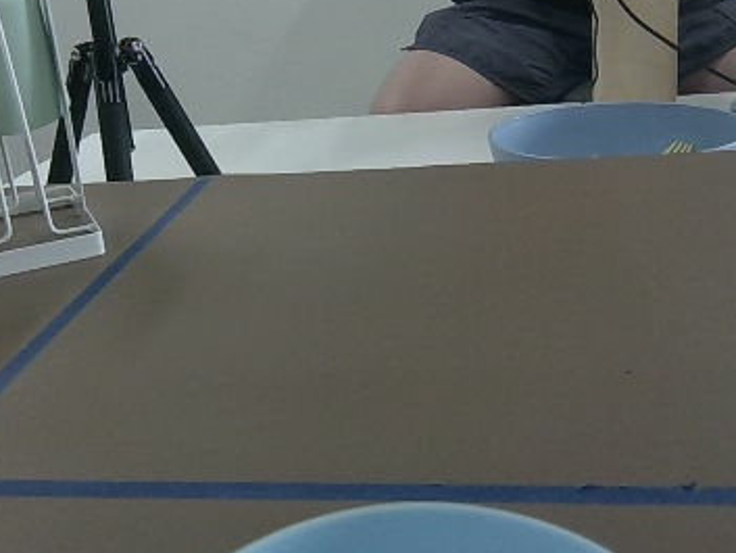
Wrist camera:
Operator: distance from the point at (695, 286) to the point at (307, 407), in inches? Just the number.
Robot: 7.6
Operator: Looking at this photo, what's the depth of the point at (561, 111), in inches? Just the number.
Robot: 33.2
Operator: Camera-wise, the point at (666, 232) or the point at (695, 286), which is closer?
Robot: point at (695, 286)
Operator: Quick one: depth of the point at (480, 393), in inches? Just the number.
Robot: 14.6
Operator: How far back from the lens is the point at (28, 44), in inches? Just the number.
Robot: 21.7
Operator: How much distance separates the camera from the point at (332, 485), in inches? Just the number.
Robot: 12.6
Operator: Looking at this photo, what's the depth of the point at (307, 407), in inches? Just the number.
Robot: 14.6
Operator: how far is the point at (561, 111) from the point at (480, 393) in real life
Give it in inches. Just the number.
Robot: 20.6
